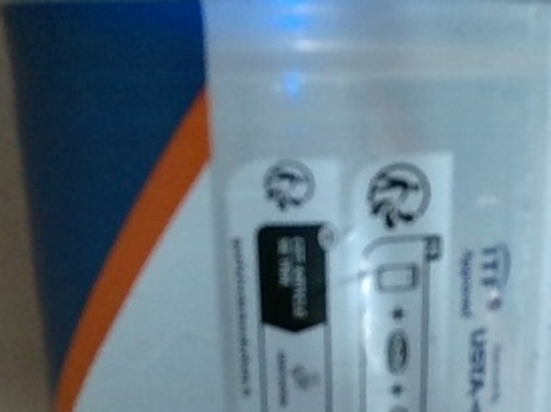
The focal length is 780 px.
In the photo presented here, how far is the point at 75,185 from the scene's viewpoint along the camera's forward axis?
88mm

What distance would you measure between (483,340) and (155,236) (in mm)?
37

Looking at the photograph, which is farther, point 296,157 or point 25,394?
point 25,394

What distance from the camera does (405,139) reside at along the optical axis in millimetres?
79

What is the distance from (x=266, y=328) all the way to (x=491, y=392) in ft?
0.091

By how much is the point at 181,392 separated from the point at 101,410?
0.037 feet

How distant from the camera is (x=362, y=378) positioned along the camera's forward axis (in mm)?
82

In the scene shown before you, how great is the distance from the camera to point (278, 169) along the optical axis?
0.079m

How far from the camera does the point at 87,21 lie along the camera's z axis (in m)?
0.083

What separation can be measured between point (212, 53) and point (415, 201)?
0.081 feet

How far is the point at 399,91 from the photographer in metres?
0.078

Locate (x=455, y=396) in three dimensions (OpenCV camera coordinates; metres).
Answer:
(0.020, 0.021, 0.084)

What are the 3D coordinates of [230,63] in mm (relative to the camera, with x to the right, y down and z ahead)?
(-4, -14, 78)

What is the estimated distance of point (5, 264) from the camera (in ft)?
0.571

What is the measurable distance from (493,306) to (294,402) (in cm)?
2.5

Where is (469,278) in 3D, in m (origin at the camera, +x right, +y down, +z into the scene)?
(0.021, 0.008, 0.083)

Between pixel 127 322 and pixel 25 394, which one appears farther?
pixel 25 394

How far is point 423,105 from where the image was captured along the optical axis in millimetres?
79

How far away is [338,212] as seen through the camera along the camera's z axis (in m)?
0.079

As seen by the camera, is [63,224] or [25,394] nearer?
[63,224]

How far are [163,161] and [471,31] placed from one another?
0.034 m
